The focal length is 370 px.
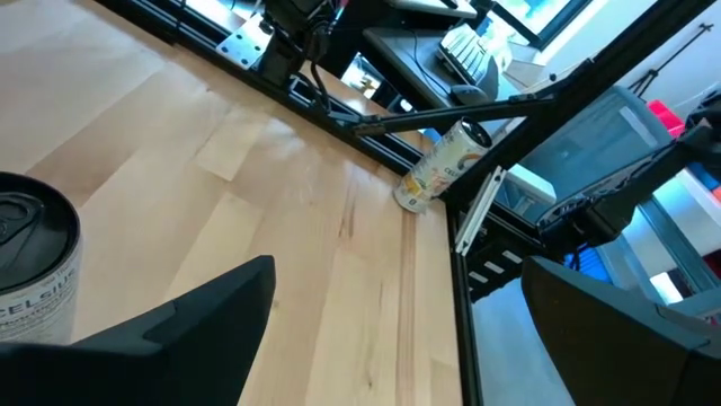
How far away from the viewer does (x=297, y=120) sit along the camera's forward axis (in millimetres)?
546

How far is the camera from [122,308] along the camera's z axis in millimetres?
276

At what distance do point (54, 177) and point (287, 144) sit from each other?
0.842 feet

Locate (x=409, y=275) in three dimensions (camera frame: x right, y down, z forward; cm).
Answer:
(6.0, 9.0, 47.9)

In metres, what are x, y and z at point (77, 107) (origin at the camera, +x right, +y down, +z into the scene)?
(-0.283, -0.098, 0.356)

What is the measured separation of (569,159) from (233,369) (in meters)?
1.768

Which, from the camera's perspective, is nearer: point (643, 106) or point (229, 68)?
point (229, 68)

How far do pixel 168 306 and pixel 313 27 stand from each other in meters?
0.465

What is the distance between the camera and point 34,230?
0.459 ft

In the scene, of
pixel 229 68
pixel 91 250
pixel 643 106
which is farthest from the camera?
pixel 643 106

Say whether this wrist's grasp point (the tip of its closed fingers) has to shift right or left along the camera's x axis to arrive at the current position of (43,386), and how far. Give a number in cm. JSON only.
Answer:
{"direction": "left", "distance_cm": 4.5}

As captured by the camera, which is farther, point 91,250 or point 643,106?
point 643,106

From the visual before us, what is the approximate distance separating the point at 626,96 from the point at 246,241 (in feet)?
5.605

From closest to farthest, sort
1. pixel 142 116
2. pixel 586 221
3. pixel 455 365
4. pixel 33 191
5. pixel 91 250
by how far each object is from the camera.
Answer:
pixel 33 191, pixel 91 250, pixel 142 116, pixel 455 365, pixel 586 221

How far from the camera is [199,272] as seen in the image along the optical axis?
0.327m

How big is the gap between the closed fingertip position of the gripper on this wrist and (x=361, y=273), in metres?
0.330

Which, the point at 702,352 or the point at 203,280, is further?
the point at 203,280

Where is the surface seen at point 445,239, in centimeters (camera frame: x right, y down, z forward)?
(12.9, 5.2, 57.8)

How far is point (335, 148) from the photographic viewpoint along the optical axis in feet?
1.824

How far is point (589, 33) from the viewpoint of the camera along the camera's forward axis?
272.4cm

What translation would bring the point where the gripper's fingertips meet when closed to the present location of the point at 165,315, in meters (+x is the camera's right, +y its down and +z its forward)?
(-0.047, 0.001, -0.042)

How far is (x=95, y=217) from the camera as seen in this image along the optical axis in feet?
1.000

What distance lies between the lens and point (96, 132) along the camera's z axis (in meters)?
0.351

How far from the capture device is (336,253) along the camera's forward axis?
0.432m

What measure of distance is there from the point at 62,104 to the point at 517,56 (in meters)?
3.508

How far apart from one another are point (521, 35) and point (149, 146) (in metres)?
3.486

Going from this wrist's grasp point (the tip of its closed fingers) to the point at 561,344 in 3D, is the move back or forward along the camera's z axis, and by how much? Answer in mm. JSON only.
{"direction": "back", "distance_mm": 22}
